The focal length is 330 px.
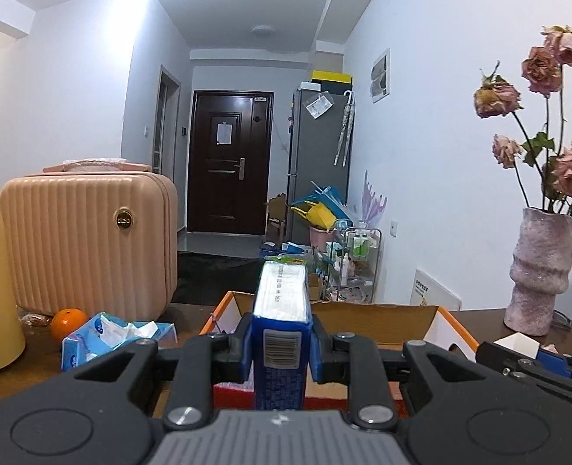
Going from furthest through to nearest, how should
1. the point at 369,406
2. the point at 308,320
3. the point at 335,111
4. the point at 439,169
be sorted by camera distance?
1. the point at 335,111
2. the point at 439,169
3. the point at 308,320
4. the point at 369,406

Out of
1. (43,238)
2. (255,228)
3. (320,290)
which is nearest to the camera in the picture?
(43,238)

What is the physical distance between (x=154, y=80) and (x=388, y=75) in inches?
91.19

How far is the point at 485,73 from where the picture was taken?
3.060 ft

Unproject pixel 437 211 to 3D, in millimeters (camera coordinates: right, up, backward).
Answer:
(682, 96, -1366)

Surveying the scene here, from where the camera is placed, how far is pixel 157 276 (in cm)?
44.2

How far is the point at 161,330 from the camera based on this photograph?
36.7 cm

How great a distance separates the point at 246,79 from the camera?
436.3 centimetres

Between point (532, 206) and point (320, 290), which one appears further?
point (320, 290)

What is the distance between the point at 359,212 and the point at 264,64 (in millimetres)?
2946

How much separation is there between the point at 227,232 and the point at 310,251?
2.249 m

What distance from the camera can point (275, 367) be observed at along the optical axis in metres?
0.128

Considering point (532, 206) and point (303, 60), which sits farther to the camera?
point (303, 60)

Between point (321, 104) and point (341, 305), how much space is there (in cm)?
273.9

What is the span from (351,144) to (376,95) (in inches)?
30.49

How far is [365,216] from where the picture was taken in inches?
94.32

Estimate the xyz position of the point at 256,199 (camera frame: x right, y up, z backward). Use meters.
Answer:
(-0.426, 0.481, -4.748)

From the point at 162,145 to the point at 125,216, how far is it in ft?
12.084

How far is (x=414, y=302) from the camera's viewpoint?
145.8 centimetres

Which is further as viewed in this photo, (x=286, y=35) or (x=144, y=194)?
(x=286, y=35)

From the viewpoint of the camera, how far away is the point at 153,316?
1.456 feet

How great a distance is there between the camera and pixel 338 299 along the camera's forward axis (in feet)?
6.973

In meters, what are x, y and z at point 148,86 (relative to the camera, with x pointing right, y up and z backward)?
(-1.336, 1.436, -2.779)
